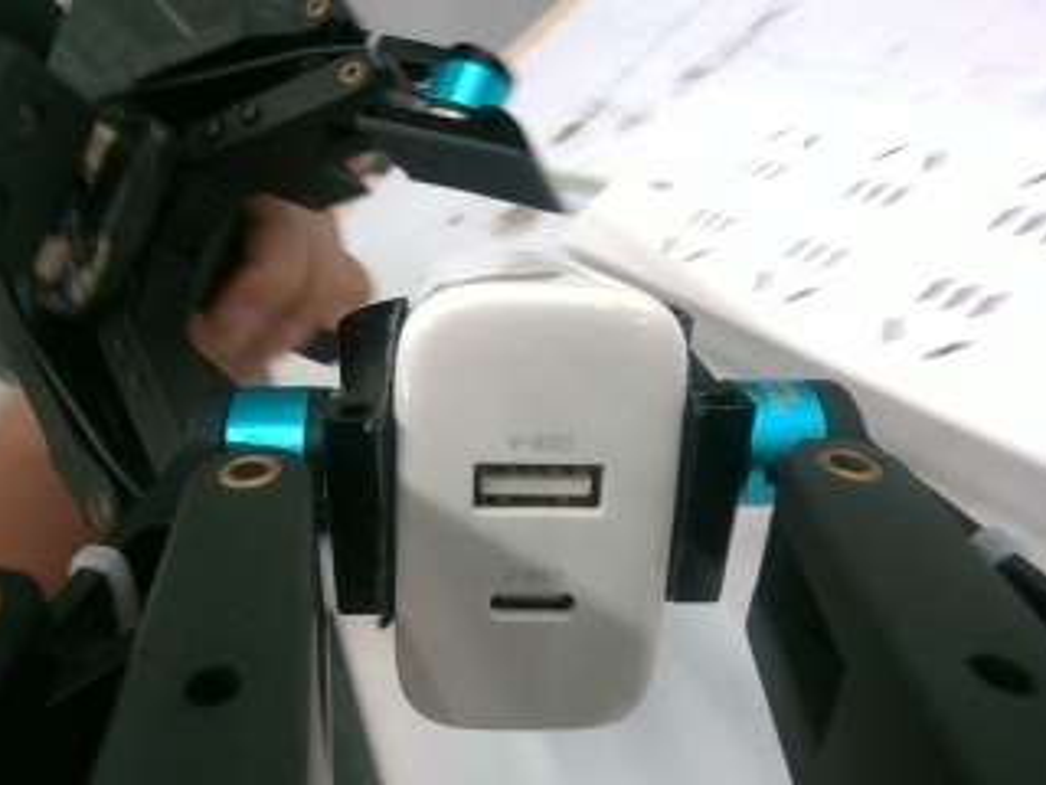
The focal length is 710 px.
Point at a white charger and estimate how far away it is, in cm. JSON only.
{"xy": [540, 367], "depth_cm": 8.4}
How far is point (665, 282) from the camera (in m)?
0.23
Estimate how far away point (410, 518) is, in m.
0.09
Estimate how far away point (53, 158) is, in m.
0.16
